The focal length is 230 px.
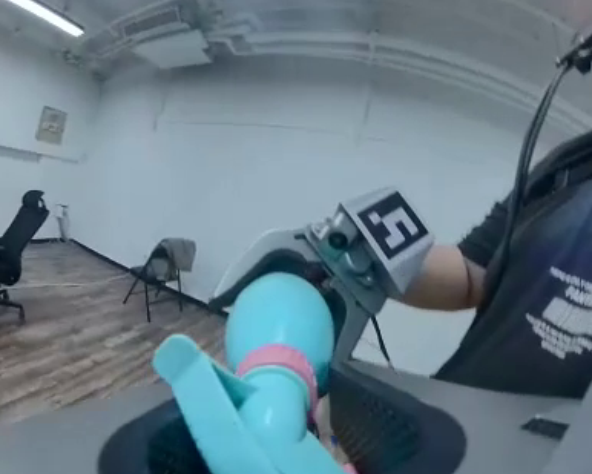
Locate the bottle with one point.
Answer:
[282,316]

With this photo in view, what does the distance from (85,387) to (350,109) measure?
3451 millimetres

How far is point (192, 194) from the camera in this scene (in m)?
2.881

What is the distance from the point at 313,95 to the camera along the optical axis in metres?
2.503

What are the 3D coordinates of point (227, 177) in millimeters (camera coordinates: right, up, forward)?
(-841, 750, 2764)

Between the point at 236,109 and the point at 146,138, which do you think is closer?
the point at 236,109

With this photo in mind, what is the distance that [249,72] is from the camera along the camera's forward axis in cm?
266.7

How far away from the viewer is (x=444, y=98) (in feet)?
7.124

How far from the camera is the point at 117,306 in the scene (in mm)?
2194

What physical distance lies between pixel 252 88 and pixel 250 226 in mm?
1783

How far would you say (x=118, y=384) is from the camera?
119.6cm

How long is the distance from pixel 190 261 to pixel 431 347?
284.6 centimetres

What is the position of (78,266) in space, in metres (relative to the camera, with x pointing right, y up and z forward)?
(-3.374, -0.423, 2.755)

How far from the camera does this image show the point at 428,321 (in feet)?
7.363

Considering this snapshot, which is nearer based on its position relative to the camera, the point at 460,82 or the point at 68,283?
the point at 460,82

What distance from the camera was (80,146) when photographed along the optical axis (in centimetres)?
332.0

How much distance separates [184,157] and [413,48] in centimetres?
292.8

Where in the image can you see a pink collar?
(279,362)

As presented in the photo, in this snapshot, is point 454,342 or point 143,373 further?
point 454,342
